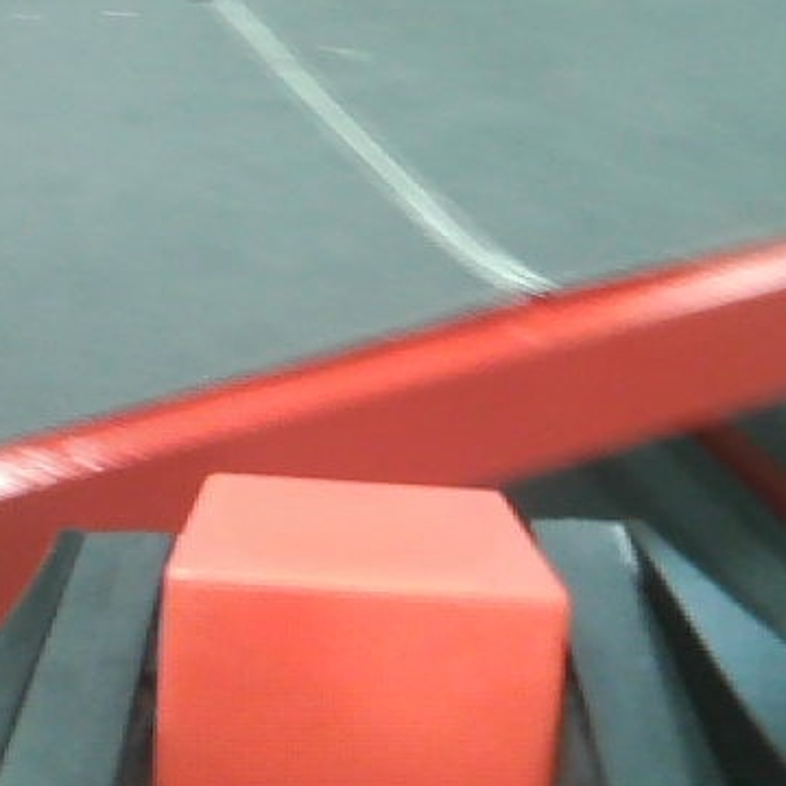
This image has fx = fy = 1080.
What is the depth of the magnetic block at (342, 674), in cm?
8.6
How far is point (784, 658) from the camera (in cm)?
8.5
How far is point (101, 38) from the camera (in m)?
1.067
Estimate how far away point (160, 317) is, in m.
0.621
